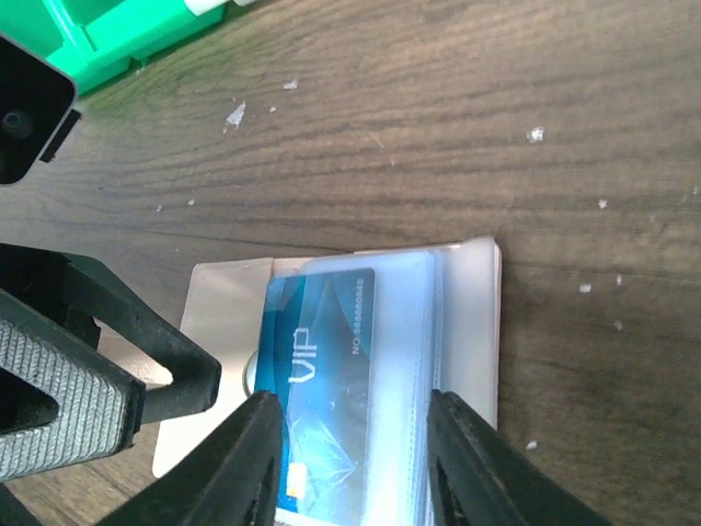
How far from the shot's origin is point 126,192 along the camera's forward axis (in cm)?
30.5

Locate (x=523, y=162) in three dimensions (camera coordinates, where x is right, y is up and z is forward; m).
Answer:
(0.062, 0.036, 0.152)

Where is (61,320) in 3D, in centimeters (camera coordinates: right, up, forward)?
(-9.8, -2.0, 14.5)

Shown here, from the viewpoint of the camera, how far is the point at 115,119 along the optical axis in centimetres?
35.3

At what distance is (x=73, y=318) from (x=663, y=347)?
185 millimetres

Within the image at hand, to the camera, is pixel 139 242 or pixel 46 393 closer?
pixel 46 393

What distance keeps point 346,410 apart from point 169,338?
0.208ft

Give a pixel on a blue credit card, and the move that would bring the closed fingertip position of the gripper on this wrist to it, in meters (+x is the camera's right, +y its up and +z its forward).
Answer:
(323, 363), offset (-0.011, -0.003, 0.062)

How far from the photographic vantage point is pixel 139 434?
221 mm

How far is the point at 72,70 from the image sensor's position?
13.44 inches

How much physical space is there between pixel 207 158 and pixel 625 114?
0.711 ft

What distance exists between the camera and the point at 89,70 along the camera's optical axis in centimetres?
33.7

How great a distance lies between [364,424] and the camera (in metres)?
0.143

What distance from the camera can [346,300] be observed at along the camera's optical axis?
0.524 ft

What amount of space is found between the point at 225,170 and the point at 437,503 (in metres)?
0.210

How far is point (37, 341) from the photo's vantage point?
0.092 metres

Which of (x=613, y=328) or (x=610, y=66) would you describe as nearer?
(x=613, y=328)

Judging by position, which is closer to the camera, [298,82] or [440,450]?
[440,450]
